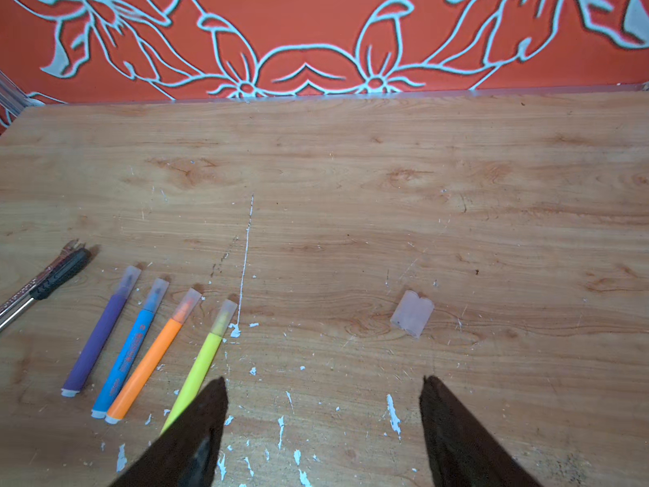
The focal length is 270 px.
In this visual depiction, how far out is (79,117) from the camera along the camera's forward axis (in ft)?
1.689

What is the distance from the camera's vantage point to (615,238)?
296 millimetres

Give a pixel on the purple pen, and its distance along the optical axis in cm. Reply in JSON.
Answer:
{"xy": [97, 337], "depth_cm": 30.3}

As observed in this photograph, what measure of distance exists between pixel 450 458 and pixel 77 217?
522 mm

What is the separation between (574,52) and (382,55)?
273mm

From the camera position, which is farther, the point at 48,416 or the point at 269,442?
the point at 48,416

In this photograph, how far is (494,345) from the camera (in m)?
0.265

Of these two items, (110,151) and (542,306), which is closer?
(542,306)

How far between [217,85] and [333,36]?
23.1 centimetres

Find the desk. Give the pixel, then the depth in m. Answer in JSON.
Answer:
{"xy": [365, 169], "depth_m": 0.378}

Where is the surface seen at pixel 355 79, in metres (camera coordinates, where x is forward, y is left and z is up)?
(0.457, -0.052, 0.262)

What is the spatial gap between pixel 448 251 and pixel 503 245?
6.0cm

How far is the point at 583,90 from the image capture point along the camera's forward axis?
398 millimetres

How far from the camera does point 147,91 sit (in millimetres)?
524

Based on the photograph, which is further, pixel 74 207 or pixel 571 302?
pixel 74 207

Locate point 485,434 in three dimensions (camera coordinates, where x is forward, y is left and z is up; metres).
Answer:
(0.069, -0.040, -0.044)

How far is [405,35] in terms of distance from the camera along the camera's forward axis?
395mm

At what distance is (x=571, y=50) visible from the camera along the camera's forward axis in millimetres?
385

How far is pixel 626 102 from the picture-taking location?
1.237 feet
